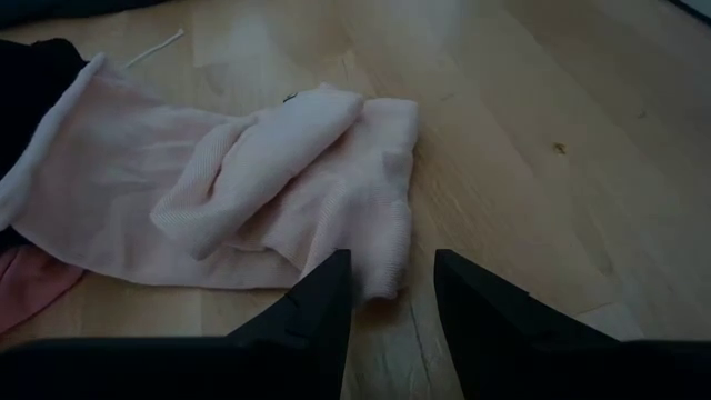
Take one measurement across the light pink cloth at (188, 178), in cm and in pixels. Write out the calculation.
Real size ≈ 12.0 cm
Endpoints: (21, 156), (407, 207)
Apparent size = √((407 - 21)² + (207 - 156)²) = 389 px
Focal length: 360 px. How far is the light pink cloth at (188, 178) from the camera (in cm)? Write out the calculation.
Depth = focal length · real size / apparent size = 360 · 12.0 / 389 = 11.1 cm
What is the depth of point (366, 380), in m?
0.106
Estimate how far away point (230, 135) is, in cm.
13.0
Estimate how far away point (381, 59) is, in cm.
18.6
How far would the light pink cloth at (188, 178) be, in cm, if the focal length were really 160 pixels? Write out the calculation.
Depth = focal length · real size / apparent size = 160 · 12.0 / 389 = 4.9 cm
